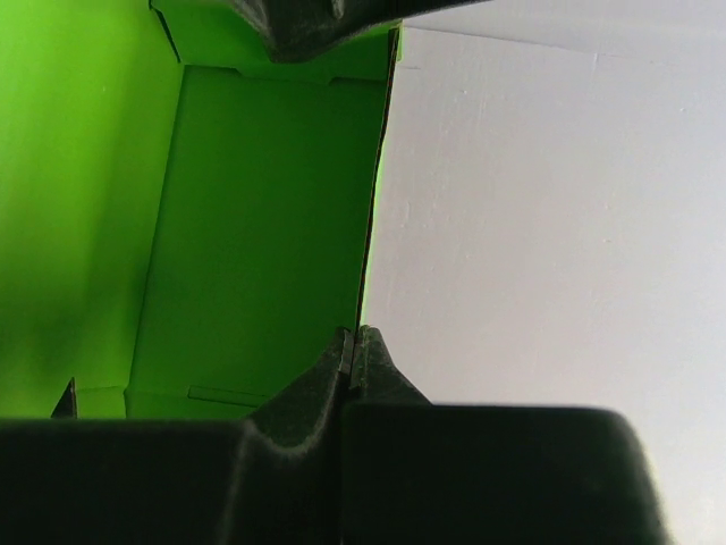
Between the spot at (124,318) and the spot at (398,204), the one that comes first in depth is the spot at (124,318).
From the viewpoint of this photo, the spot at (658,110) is 54 centimeters away.
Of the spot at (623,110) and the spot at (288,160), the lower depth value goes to the spot at (288,160).
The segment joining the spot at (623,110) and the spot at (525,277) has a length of 22 centimeters.
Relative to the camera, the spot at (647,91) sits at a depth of 53 centimeters.
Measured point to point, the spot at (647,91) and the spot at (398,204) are 31 centimeters apart.
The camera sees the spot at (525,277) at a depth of 60 centimeters.
